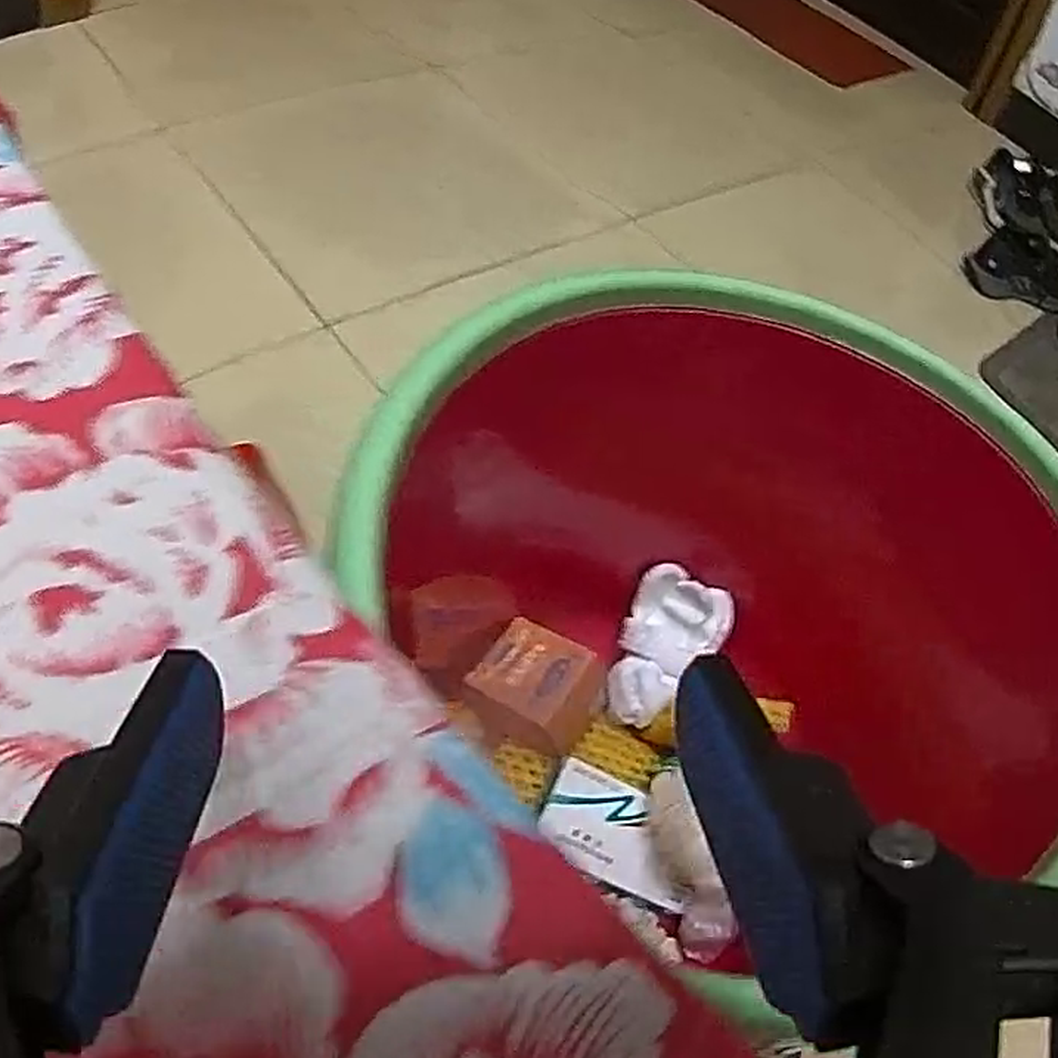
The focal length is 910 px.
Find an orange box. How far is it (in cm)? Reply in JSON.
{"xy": [531, 686], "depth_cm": 40.8}
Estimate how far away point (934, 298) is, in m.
1.29
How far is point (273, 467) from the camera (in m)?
0.90
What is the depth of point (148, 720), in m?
0.10
